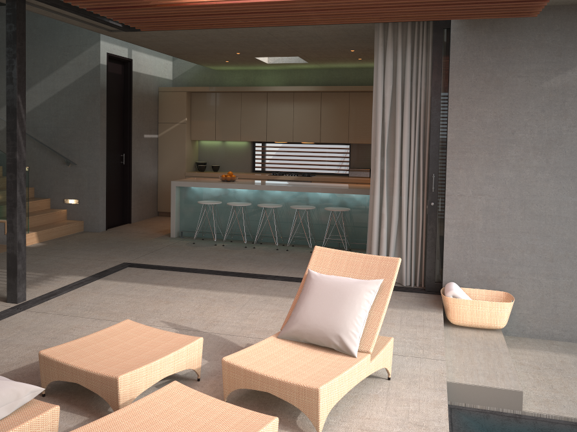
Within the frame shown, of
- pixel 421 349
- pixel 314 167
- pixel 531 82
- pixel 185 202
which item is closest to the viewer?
pixel 421 349

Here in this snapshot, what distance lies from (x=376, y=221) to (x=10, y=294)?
3.85 metres

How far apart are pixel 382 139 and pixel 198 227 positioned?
3.44 m

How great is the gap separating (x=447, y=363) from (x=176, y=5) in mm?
3768

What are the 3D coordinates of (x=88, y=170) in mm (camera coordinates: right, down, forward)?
(-3302, -745, 9327)

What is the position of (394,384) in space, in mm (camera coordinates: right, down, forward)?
(712, 1130, 3998)

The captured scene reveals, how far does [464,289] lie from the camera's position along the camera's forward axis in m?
5.97

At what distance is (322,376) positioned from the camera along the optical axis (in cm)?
340

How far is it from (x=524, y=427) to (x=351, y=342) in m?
1.43

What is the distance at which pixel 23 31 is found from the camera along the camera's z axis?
5.19 m

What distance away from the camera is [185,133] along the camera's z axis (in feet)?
36.1

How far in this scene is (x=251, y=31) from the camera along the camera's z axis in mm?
6967

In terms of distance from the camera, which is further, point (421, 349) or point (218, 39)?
point (218, 39)

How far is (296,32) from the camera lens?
7.02 metres

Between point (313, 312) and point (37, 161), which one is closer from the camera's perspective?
point (313, 312)

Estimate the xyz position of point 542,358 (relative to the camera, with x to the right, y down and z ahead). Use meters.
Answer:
(2.29, 1.27, 5.37)

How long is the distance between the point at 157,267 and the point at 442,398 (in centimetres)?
418

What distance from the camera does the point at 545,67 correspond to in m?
5.51

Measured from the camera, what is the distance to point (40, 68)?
30.6ft

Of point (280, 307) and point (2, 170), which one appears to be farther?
point (2, 170)

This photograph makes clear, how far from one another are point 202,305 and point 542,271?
3.35 metres

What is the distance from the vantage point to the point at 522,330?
589 cm

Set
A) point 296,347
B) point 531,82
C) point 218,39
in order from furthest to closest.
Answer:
point 218,39 > point 531,82 > point 296,347
